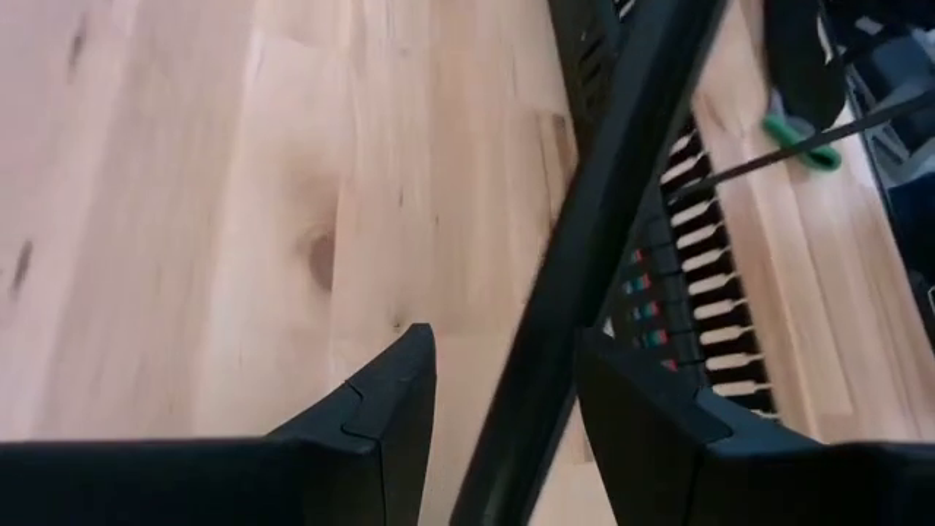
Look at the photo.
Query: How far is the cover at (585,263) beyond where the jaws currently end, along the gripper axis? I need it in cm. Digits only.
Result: 0.7
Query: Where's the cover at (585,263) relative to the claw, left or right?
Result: right
